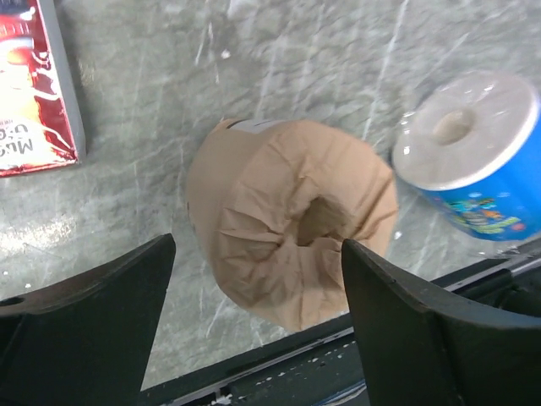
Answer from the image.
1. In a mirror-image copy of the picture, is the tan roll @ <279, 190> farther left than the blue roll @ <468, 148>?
no
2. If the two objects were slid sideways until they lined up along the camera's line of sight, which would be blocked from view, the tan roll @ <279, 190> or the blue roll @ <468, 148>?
the blue roll
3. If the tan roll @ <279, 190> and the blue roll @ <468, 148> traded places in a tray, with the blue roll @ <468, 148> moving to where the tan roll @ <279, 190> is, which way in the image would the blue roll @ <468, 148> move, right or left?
left
